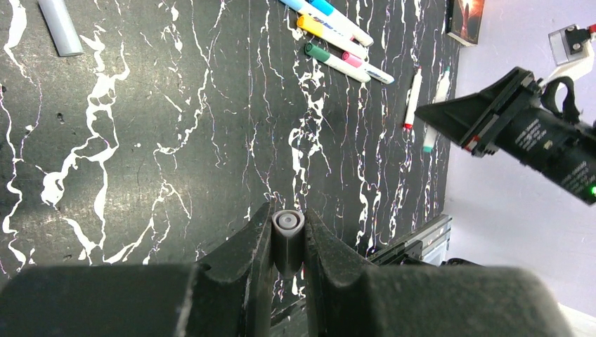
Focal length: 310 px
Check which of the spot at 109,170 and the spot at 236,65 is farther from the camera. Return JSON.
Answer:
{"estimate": "spot at 236,65"}
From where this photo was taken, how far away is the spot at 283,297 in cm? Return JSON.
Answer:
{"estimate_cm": 35.9}
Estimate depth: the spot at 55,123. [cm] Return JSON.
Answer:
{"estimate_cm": 18.3}
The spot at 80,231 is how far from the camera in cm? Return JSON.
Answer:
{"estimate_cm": 20.1}
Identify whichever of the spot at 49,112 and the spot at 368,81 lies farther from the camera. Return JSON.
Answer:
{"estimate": "spot at 368,81"}
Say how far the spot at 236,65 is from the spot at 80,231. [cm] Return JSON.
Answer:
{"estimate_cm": 17.6}
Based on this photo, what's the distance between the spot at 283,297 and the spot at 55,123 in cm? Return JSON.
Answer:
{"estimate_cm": 28.4}
